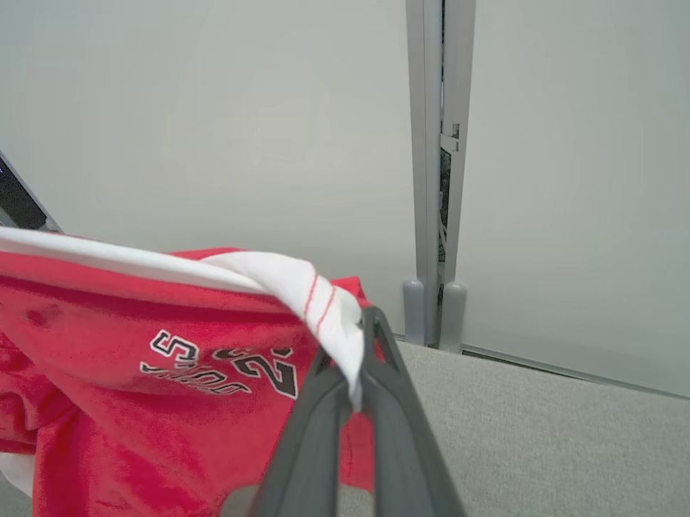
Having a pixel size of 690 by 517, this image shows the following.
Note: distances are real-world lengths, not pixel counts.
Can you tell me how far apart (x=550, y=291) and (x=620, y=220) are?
0.139m

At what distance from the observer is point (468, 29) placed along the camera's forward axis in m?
0.354

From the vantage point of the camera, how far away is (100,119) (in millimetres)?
614

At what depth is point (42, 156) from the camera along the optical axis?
2.440ft

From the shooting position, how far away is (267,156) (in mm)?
541

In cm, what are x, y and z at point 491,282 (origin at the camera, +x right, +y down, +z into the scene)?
(22.4, 3.7, 54.5)

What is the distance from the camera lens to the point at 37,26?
52.8cm

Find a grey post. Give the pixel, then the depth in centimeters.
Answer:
(433, 179), 47.8 centimeters

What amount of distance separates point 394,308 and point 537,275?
254 mm

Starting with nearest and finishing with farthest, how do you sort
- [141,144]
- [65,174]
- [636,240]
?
[636,240] → [141,144] → [65,174]

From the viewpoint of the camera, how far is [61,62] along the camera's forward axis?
0.558m

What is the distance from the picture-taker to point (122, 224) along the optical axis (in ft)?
2.654

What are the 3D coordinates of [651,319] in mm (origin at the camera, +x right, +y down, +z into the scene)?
(419, 83, 471)

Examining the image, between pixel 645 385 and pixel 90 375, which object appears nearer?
pixel 90 375

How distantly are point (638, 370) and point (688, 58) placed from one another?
44.9cm

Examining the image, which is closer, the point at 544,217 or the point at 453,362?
the point at 453,362

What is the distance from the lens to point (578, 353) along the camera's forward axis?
56.3 cm

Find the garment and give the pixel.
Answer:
[145,338]

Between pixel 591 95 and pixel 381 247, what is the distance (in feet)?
1.089
